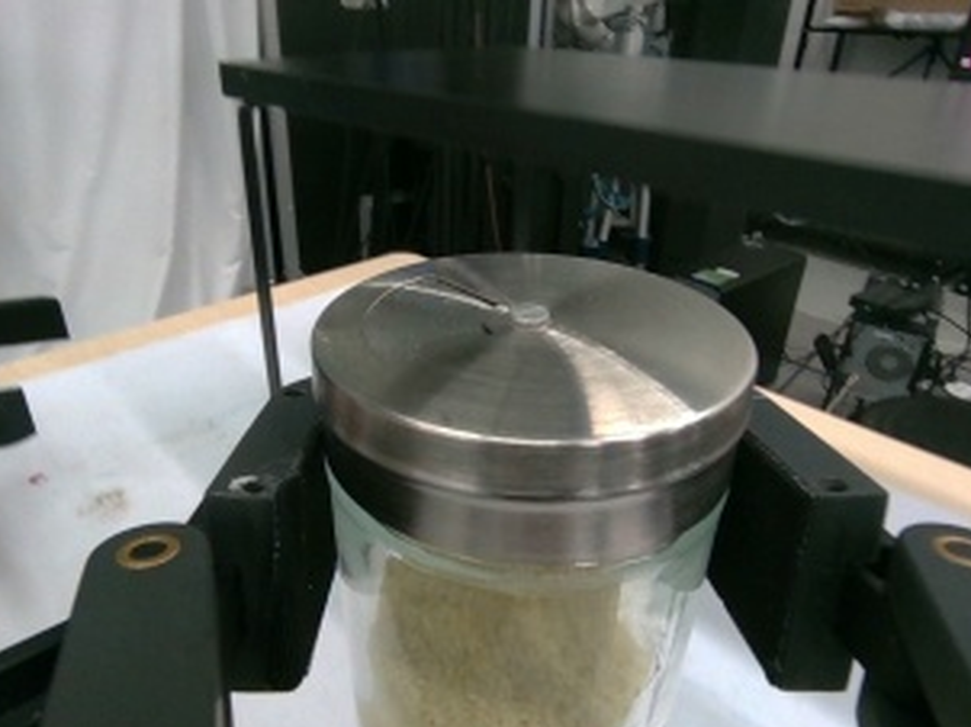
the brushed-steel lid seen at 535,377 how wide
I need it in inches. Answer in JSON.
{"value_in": 1.7}
